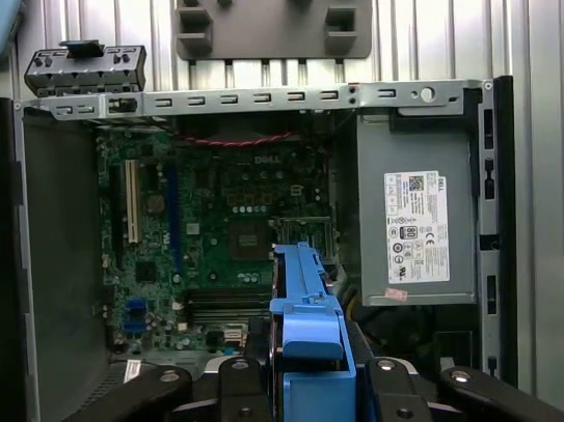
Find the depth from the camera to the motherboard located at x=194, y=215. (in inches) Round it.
17 inches

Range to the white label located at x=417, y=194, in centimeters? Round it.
28 centimeters

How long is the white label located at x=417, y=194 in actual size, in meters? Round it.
0.08 meters

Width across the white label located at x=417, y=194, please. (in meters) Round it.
0.04 meters

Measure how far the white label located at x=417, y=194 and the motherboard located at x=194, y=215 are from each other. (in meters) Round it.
0.24 meters

